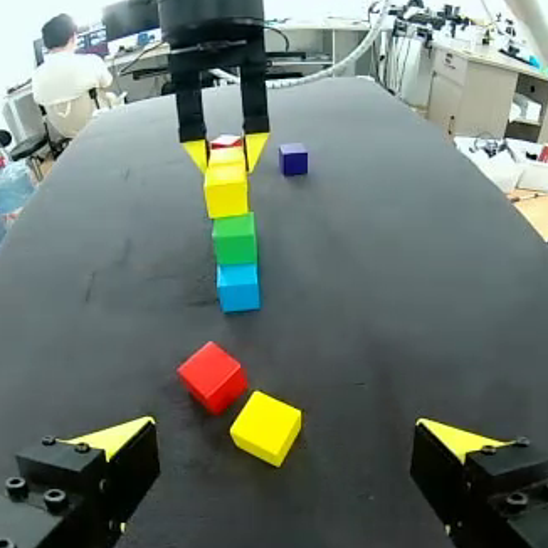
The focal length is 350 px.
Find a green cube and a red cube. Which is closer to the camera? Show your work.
Green cube: at (236, 232), depth ≈ 25.6 cm
Red cube: at (212, 375), depth ≈ 21.5 cm
Depths: 21.5 < 25.6
Answer: red cube
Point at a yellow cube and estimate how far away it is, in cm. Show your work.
Pixel: (264, 429)
Edge pixels: (240, 413), (294, 441)
Size in the image = √((294 − 240)² + (441 − 413)²) = 61 px
True size ≈ 3.5 cm
Distance from the camera = focal length × true size ÷ size in the image = 350 × 3.5 ÷ 61 = 20.1 cm
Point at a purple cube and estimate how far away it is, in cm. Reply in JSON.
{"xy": [291, 153], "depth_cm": 39.9}
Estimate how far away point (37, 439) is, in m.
0.206
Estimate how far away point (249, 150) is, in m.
0.276
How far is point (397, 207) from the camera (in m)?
0.372
